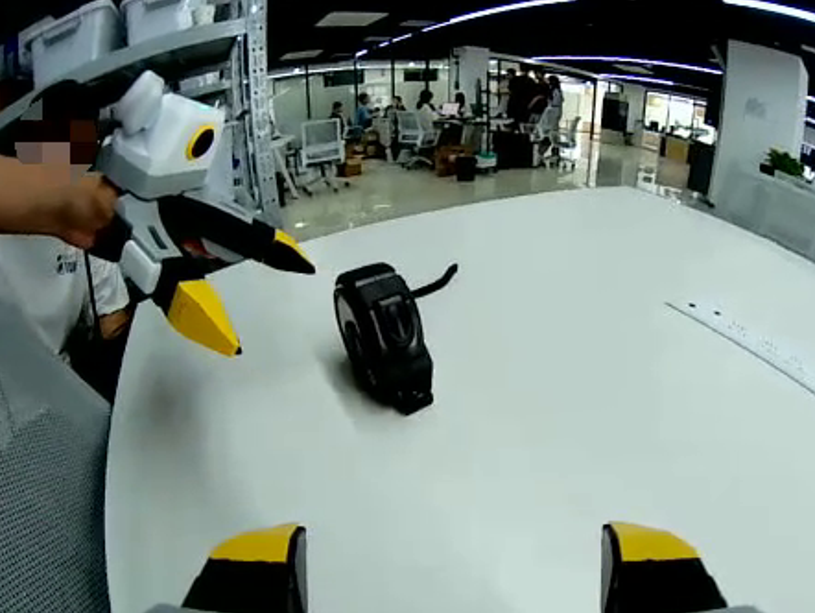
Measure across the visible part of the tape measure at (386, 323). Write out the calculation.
Actual size ≈ 9.2 cm
Edges: (373, 395), (396, 271)
Apparent size = √((396 - 373)² + (395 - 271)²) = 126 px
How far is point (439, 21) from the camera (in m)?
4.22
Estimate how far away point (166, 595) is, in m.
0.14
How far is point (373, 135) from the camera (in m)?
5.03
